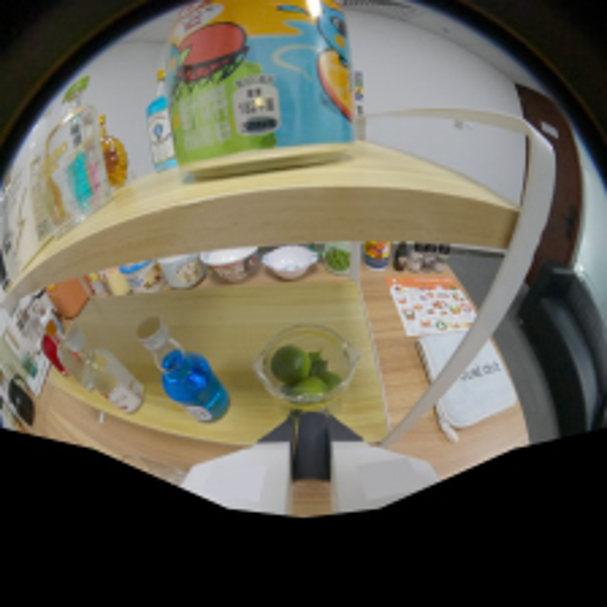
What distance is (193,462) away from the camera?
26.3cm

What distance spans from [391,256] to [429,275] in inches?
4.51

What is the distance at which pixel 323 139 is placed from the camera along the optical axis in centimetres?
4.4

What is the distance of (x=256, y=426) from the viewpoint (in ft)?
0.541

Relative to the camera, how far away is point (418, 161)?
0.071 meters

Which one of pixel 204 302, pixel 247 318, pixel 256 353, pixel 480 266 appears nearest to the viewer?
pixel 256 353

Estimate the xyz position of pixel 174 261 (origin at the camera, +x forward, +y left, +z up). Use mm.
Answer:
(495, 304, 103)

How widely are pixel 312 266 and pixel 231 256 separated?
0.207m

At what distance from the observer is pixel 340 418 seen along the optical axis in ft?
0.550

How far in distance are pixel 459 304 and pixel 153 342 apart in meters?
0.576

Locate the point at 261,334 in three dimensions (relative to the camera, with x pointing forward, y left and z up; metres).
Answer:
(0.236, 0.043, -0.030)

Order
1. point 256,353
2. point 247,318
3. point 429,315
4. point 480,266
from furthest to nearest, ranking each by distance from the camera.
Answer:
point 480,266, point 429,315, point 247,318, point 256,353

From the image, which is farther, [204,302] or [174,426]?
[204,302]

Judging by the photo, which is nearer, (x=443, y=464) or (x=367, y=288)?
(x=443, y=464)

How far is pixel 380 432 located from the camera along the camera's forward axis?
155 mm

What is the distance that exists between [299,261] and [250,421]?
0.449 meters

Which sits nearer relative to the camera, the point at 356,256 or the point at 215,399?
the point at 215,399

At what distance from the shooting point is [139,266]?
49.0cm

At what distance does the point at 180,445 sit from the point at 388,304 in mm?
477

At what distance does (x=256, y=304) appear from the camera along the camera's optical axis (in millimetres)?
270

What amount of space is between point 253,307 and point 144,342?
161mm

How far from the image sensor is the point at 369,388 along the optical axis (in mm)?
184

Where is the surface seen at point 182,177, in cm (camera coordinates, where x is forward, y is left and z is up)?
(6.6, 4.2, 4.5)
